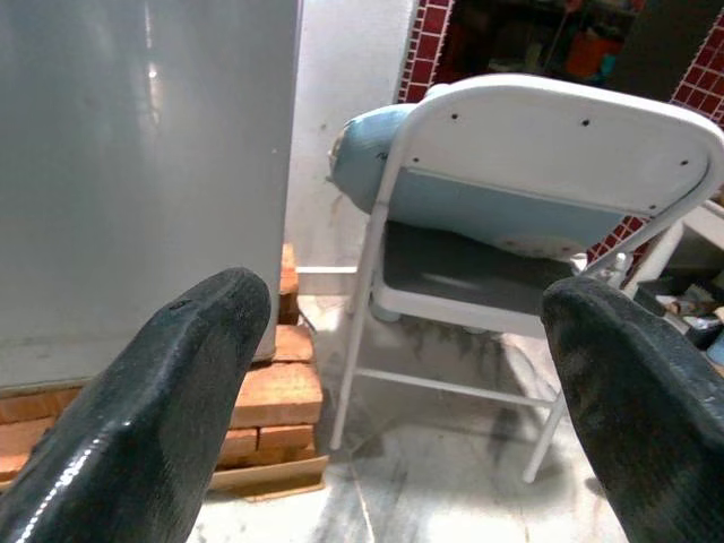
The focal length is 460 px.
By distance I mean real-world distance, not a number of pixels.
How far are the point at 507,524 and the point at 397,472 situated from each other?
0.726 feet

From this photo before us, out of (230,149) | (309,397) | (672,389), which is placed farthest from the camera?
(309,397)

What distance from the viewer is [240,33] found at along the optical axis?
47.4 cm

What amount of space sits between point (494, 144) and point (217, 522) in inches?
29.46

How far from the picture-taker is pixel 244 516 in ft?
2.592

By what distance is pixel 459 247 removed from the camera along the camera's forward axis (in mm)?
855

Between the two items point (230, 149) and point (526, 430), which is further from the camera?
point (526, 430)

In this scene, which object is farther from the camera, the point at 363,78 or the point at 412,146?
the point at 363,78

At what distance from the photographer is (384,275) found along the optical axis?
2.486 ft

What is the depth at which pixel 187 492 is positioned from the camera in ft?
0.225

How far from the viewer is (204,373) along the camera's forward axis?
0.231ft

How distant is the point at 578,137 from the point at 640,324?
0.553 m

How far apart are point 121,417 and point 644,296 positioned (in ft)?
5.505

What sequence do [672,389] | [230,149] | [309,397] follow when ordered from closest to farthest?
[672,389] → [230,149] → [309,397]

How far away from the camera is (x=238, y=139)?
0.540m

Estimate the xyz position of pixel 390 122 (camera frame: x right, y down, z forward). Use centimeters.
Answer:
(4.2, -20.1, 64.0)

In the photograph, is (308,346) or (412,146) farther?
(308,346)

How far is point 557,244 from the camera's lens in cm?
83.7

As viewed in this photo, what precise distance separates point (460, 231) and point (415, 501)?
0.516 meters

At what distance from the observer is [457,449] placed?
959 millimetres

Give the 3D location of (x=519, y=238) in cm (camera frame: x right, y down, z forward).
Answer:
(29.3, -5.1, 84.3)

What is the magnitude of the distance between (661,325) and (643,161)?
605 millimetres

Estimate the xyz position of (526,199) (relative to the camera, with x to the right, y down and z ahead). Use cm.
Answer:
(25.8, -10.3, 71.1)
